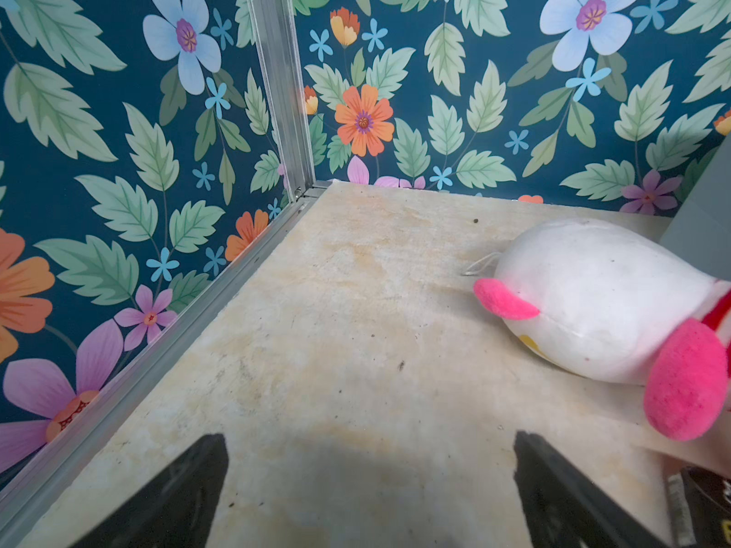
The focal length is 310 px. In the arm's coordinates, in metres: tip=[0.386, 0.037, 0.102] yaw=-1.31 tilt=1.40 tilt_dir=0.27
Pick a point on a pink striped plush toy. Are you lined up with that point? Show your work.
Pink striped plush toy: at (610, 307)
Where the gripper would land, going straight down: (379, 543)
Offset right in the image: about 0.123 m
Offset up in the image: about 0.073 m
Image right, in the arm's axes = (cos(yaw), sin(yaw)) = (cos(-1.31), sin(-1.31)) = (0.258, -0.966)
Image up, in the arm's axes = (-sin(yaw), cos(yaw)) = (0.966, 0.258)
Move = offset right * image right + offset up * image up = 0.123 * (0.258, -0.966) + 0.073 * (0.966, 0.258) = (0.102, -0.100) m
Target = tip + move = (0.386, 0.037) + (0.102, -0.100) = (0.488, -0.063) m
Distance to move = sqrt(0.102^2 + (-0.100)^2) = 0.143 m
Lined up (within 0.02 m)? 0.143 >= 0.02, so no
